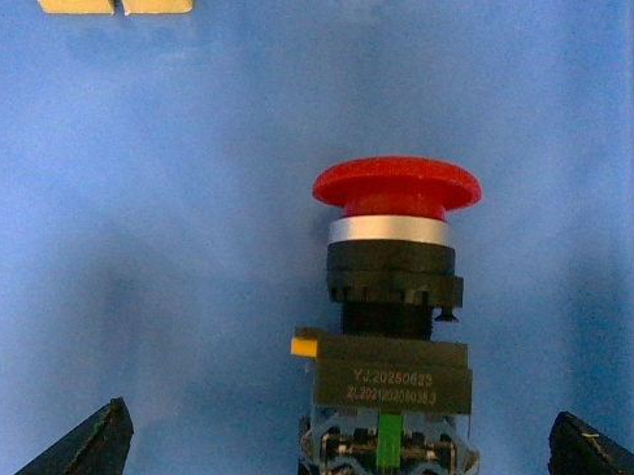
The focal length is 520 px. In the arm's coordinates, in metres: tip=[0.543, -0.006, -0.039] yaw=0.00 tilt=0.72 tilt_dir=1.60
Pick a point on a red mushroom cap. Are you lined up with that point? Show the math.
Red mushroom cap: at (395, 186)
Spot straight below the gripper: (330, 407)
Offset right in the picture: about 0.013 m
Offset up in the picture: about 0.044 m
Picture right, in the arm's axes = (cos(yaw), sin(yaw)) = (cos(0.00), sin(0.00)) = (1.000, 0.000)
Picture up, in the arm's axes = (-sin(yaw), cos(yaw)) = (0.000, 1.000)
Move = offset right * picture right + offset up * picture up = 0.013 * (1.000, 0.000) + 0.044 * (0.000, 1.000) = (0.013, 0.044) m
Goal = tip + move = (0.543, -0.006) + (0.013, 0.044) = (0.556, 0.038) m
Distance to move = sqrt(0.013^2 + 0.044^2) = 0.046 m
Lined up (within 0.02 m)? 0.046 >= 0.02, so no
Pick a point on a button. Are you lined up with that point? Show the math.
Button: at (390, 356)
Spot straight below the gripper: (330, 407)
Offset right in the picture: about 0.012 m
Offset up in the picture: about 0.010 m
Picture right, in the arm's axes = (cos(yaw), sin(yaw)) = (cos(0.00), sin(0.00)) = (1.000, 0.000)
Picture up, in the arm's axes = (-sin(yaw), cos(yaw)) = (0.000, 1.000)
Move = offset right * picture right + offset up * picture up = 0.012 * (1.000, 0.000) + 0.010 * (0.000, 1.000) = (0.012, 0.010) m
Goal = tip + move = (0.543, -0.006) + (0.012, 0.010) = (0.555, 0.004) m
Distance to move = sqrt(0.012^2 + 0.010^2) = 0.016 m
Lined up (within 0.02 m)? 0.016 < 0.02, so yes
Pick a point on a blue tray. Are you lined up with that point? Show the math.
Blue tray: at (64, 239)
Spot straight below the gripper: (330, 407)
Offset right in the picture: about -0.069 m
Offset up in the picture: about 0.042 m
Picture right, in the arm's axes = (cos(yaw), sin(yaw)) = (cos(0.00), sin(0.00)) = (1.000, 0.000)
Picture up, in the arm's axes = (-sin(yaw), cos(yaw)) = (0.000, 1.000)
Move = offset right * picture right + offset up * picture up = -0.069 * (1.000, 0.000) + 0.042 * (0.000, 1.000) = (-0.069, 0.042) m
Goal = tip + move = (0.543, -0.006) + (-0.069, 0.042) = (0.474, 0.036) m
Distance to move = sqrt((-0.069)^2 + 0.042^2) = 0.081 m
Lined up (within 0.02 m)? 0.081 >= 0.02, so no
